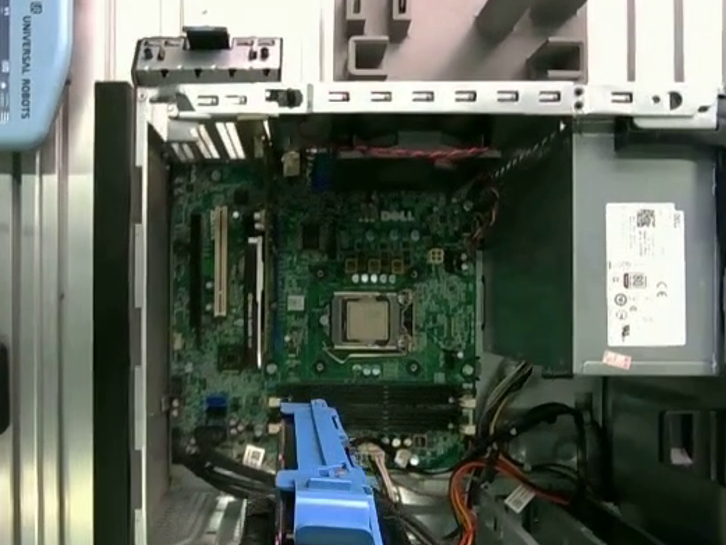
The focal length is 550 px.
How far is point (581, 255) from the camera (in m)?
0.298
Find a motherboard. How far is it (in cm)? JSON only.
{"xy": [318, 290], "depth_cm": 44.0}
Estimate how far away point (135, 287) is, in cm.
29.2
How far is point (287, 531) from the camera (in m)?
0.126
